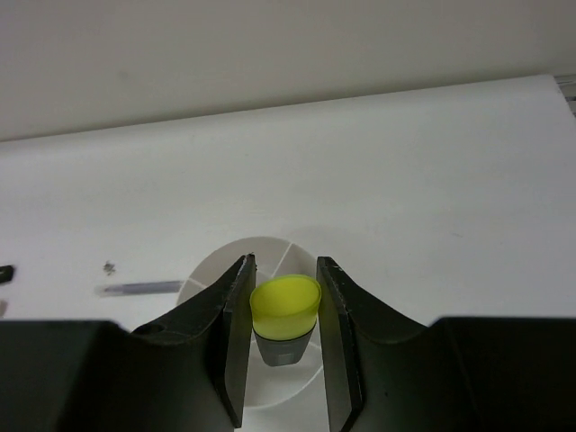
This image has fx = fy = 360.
Input: Give the depth of point (229, 97) relative to the camera.
Output: 21.7 in or so.
Input: What is the depth value of point (28, 152)?
Output: Around 24.1 in.
Input: Not the pixel distance, the real one: how far is point (372, 33) from point (229, 257)?
Output: Estimated: 13.4 in.
